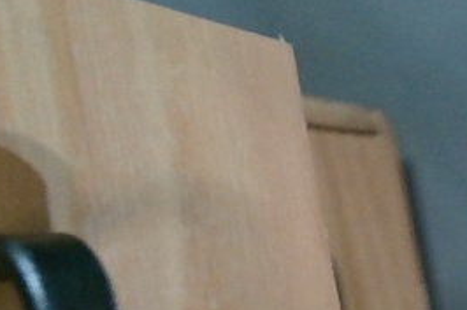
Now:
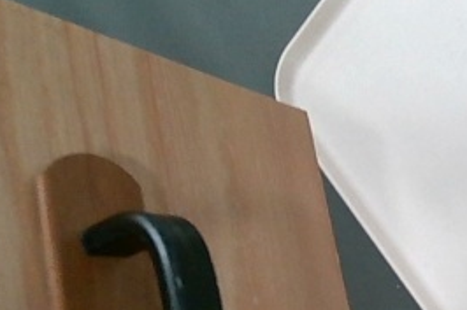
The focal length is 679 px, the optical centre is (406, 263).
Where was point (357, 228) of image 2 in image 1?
out of view
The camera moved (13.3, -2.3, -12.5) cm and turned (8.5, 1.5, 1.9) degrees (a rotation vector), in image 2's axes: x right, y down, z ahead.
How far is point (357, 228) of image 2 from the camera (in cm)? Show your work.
Same point in image 1: out of view, so can't triangulate
Depth by eye ≈ 45.3 cm
